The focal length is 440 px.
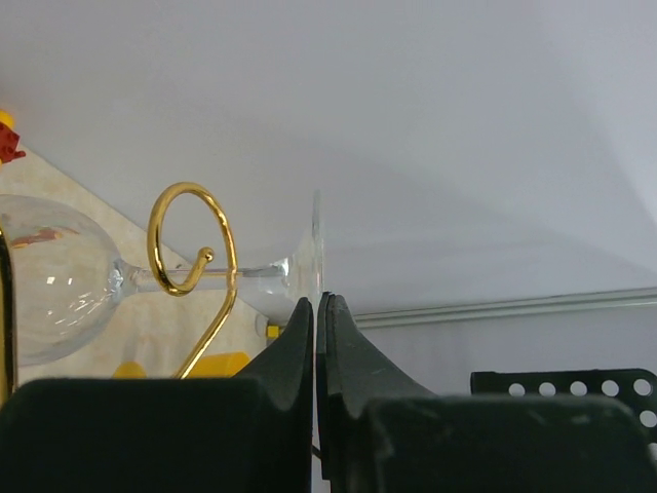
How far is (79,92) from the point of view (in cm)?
41.9

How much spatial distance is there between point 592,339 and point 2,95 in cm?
106.5

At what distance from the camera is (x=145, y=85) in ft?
1.361

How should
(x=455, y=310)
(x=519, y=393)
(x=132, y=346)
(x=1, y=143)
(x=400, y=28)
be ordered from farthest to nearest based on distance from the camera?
(x=455, y=310) → (x=519, y=393) → (x=132, y=346) → (x=1, y=143) → (x=400, y=28)

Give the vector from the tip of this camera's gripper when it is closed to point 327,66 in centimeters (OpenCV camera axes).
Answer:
(0.1, -18.2, 25.0)

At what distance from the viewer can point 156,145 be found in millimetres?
495

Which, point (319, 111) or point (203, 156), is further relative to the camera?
point (203, 156)

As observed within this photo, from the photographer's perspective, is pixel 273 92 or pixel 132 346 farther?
pixel 132 346

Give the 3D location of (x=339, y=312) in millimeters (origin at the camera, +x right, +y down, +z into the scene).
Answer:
(3, 18, 122)

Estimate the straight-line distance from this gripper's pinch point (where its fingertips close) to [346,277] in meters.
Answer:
0.718

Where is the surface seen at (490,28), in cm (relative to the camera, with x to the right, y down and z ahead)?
(13.4, -18.1, 36.6)

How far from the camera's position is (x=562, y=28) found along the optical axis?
1.198ft

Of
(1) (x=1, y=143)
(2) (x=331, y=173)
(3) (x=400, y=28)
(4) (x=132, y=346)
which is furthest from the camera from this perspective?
(4) (x=132, y=346)

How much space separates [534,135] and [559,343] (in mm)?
624

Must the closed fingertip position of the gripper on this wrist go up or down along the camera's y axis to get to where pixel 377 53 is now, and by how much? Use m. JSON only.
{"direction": "up", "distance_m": 0.188}

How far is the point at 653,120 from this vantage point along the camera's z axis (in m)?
0.469

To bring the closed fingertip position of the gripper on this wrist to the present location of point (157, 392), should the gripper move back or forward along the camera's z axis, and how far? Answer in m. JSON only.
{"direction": "back", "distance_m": 0.116}

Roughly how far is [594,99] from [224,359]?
498 millimetres

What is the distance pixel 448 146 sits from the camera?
0.508m

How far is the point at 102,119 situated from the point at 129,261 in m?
0.232

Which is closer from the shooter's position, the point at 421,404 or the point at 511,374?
the point at 421,404

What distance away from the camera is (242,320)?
943 millimetres

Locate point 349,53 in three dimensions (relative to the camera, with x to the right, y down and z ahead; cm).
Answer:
(1.8, -16.8, 38.7)

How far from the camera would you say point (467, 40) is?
1.237 ft

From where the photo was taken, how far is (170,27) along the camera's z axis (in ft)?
1.177

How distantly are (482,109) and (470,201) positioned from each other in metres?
0.185

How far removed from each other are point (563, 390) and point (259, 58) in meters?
0.616
